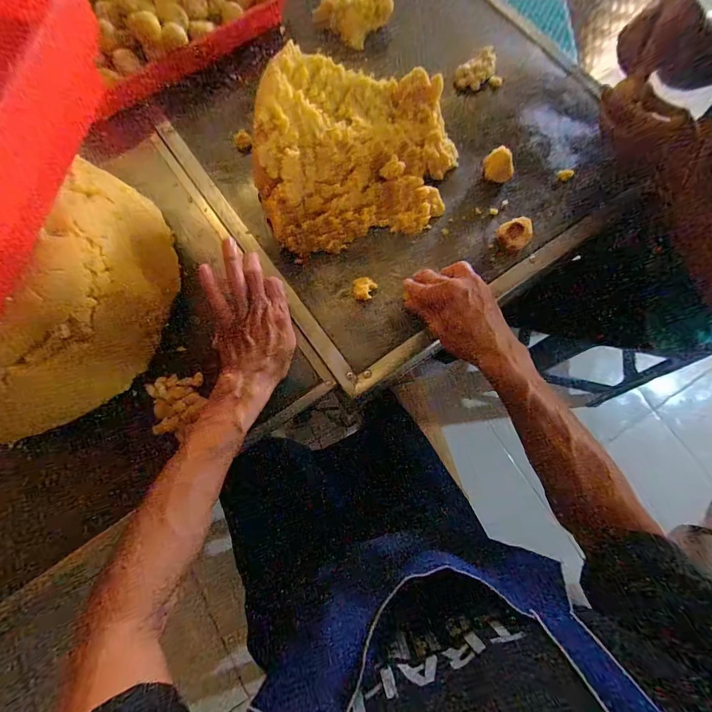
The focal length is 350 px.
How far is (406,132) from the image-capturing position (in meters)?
0.49

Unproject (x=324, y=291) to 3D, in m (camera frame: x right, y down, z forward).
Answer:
(-0.042, -0.086, 0.475)

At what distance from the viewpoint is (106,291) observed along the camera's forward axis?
0.37 meters

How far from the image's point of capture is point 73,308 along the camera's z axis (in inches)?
13.63

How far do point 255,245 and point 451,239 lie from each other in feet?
0.89

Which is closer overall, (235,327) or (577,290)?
(235,327)

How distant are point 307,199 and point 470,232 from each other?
22.9 cm

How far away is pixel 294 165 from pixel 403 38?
0.47 m

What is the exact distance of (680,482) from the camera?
45.54 inches

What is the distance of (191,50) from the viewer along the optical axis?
53.8cm

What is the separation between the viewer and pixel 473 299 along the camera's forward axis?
14.79 inches

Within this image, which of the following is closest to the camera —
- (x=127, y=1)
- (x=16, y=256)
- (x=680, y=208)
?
(x=16, y=256)

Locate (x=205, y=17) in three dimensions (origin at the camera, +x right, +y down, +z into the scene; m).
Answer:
(-0.225, -0.505, 0.541)

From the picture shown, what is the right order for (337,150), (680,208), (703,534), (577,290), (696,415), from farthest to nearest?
(696,415)
(703,534)
(577,290)
(680,208)
(337,150)

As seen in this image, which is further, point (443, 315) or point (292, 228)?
point (292, 228)

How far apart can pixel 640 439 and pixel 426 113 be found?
4.229 feet

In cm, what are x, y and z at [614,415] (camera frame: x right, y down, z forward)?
(90.5, 21.0, 125.0)

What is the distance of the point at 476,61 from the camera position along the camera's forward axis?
565 millimetres

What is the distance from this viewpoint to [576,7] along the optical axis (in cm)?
128.2

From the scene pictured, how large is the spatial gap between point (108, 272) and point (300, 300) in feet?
0.69

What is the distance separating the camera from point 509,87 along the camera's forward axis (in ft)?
1.92

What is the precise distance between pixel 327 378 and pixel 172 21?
0.55 metres
